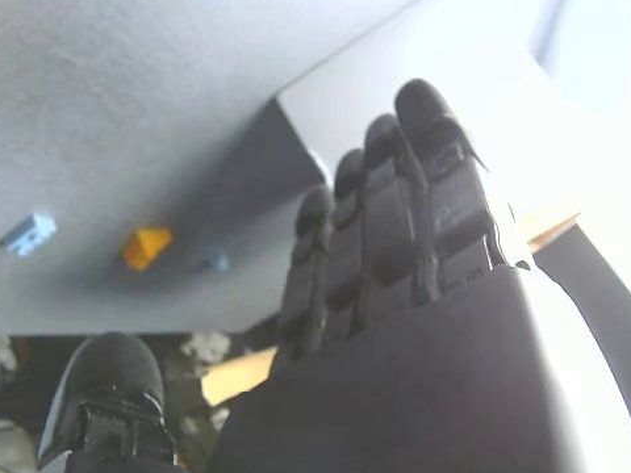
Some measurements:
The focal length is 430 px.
### What distance separates the spot at [444, 7] from the camera?
Roughly 0.285 meters.

### distance from camera to the spot at [5, 1]?
Roughly 0.174 meters.

### Give me the range from the camera to the spot at [28, 130].
Roughly 0.232 meters.

### Distance of the spot at [351, 124] from the lens?
Roughly 0.283 meters.

### Which is the closer of the two, the spot at [111, 17] or the spot at [355, 116]?
The spot at [111, 17].

### camera to the spot at [485, 103] distance pls
Roughly 0.266 meters.

### Length of the straight line joining the spot at [5, 1] and the spot at [28, 130]?
Roughly 0.074 meters.

### Please determine how far apart the spot at [111, 17] and the spot at [444, 7] are.
Roughly 0.199 meters.

